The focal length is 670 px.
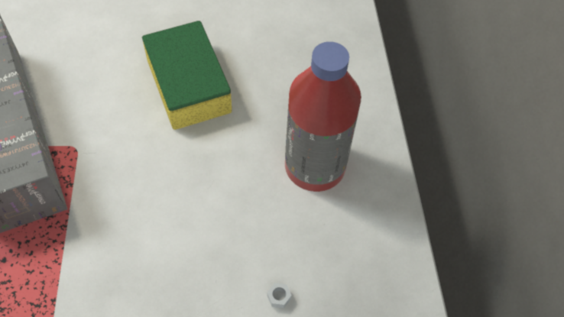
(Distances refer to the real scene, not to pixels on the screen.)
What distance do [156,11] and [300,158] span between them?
0.285 metres

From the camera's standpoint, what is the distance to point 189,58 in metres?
0.697

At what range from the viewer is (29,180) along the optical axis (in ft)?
1.932

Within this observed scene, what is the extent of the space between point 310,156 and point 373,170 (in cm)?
9.8

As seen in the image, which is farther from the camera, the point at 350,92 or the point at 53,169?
the point at 53,169

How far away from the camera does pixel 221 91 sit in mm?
677

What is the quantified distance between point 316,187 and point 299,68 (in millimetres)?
156

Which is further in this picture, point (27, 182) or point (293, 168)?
point (293, 168)

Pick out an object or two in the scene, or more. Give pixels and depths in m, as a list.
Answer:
- bottle (322, 119): 0.562 m
- sponge (187, 74): 0.686 m
- nut (282, 289): 0.607 m

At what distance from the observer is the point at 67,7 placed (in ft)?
2.565

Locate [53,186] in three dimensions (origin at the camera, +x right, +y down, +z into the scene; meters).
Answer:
(-0.207, 0.026, 0.608)

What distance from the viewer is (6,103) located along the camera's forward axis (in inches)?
24.80

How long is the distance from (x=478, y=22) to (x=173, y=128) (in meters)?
0.333

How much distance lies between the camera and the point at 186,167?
0.677 meters

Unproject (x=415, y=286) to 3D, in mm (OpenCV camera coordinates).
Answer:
(124, 119, 620)

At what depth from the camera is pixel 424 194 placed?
3.037 ft

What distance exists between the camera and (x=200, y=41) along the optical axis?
0.709 meters
